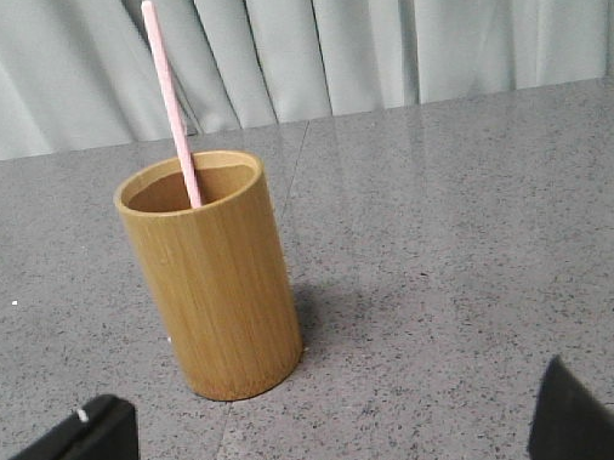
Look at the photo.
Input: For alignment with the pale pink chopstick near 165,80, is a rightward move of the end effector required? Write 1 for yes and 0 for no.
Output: 0
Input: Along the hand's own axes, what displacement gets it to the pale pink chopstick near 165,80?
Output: Left 8.9 centimeters, up 5.2 centimeters and forward 24.8 centimeters.
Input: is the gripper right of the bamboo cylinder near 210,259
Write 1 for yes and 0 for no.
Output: 1
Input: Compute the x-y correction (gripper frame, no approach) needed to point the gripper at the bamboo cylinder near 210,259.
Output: Left 6.1 centimeters and down 3.2 centimeters.
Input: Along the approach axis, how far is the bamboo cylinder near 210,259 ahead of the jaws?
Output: Approximately 19.3 centimeters.
